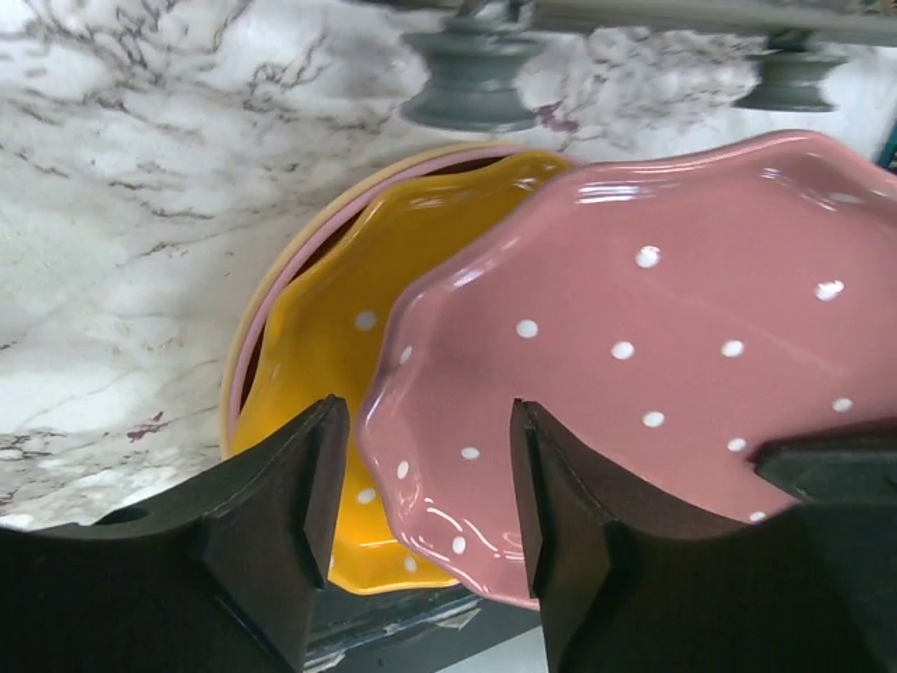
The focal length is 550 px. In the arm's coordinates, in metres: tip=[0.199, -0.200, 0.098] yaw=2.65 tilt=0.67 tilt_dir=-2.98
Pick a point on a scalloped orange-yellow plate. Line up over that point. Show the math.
Scalloped orange-yellow plate: at (323, 337)
Spot straight below the gripper: (403, 388)
Offset right in the picture ≈ -0.009 m
Offset up in the picture ≈ 0.001 m
Picture right, in the arm's axes = (cos(yaw), sin(yaw)) = (cos(2.65), sin(2.65)) = (-0.882, 0.472)
Picture up, in the arm's axes = (-sin(yaw), cos(yaw)) = (-0.472, -0.882)
Move = offset right × picture right + offset up × picture up = -0.009 × (-0.882, 0.472) + 0.001 × (-0.472, -0.882) = (0.007, -0.005) m
New position = tip + move = (0.199, -0.200) + (0.007, -0.005) = (0.206, -0.205) m
Distance to move = √(0.007² + (-0.005)²) = 0.009 m
Already lined up (within 0.02 m)? 0.009 < 0.02, so yes
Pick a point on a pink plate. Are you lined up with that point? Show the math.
Pink plate: at (693, 307)
Spot straight below the gripper: (403, 388)
Offset right in the picture ≈ 0.073 m
Offset up in the picture ≈ 0.022 m
Picture right, in the arm's axes = (cos(yaw), sin(yaw)) = (cos(2.65), sin(2.65)) = (-0.882, 0.472)
Picture up, in the arm's axes = (-sin(yaw), cos(yaw)) = (-0.472, -0.882)
Move = offset right × picture right + offset up × picture up = 0.073 × (-0.882, 0.472) + 0.022 × (-0.472, -0.882) = (-0.075, 0.015) m
New position = tip + move = (0.199, -0.200) + (-0.075, 0.015) = (0.124, -0.185) m
Distance to move = √((-0.075)² + 0.015²) = 0.076 m
Lined up (within 0.02 m)? 0.076 ≥ 0.02, so no
